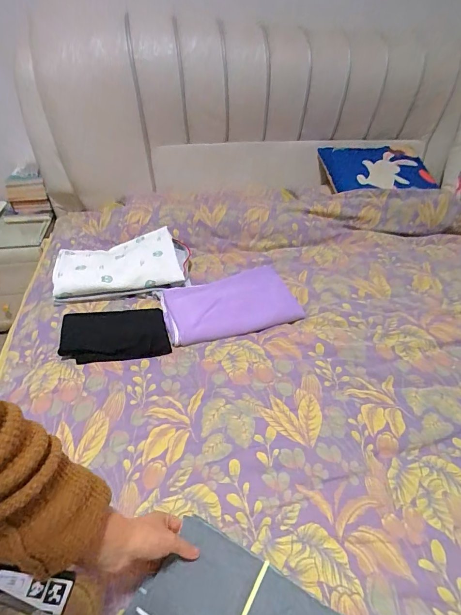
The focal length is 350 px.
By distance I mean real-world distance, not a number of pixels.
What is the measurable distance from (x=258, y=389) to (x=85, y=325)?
1.349 ft

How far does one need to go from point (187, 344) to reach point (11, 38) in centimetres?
124.0

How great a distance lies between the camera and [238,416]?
0.635 meters

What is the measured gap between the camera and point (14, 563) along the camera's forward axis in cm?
28.9

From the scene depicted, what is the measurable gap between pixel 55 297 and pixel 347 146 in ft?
3.747

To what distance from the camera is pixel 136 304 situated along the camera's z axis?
2.998ft

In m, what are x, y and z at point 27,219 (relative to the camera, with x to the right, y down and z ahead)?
(-0.798, -0.348, 1.382)

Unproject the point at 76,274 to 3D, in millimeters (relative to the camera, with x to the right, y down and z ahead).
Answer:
(-396, -84, 905)

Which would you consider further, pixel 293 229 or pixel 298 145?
pixel 298 145

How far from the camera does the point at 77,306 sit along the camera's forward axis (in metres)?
0.878

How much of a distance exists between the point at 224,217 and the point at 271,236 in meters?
0.166

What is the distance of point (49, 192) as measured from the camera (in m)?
1.387

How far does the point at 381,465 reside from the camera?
22.08 inches

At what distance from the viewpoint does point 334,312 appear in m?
0.866

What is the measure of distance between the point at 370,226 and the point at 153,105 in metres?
0.881

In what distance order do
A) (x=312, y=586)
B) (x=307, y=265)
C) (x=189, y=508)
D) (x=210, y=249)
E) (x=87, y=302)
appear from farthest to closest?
(x=210, y=249)
(x=307, y=265)
(x=87, y=302)
(x=189, y=508)
(x=312, y=586)

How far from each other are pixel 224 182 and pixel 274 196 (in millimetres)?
431

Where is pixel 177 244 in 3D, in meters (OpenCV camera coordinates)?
(-0.161, -0.190, 1.063)

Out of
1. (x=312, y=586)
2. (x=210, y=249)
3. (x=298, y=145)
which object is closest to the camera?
(x=312, y=586)

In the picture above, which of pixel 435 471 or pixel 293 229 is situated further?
pixel 293 229

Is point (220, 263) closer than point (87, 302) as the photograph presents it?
No

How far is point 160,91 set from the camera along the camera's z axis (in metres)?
1.231

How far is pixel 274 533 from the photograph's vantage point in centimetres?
48.5
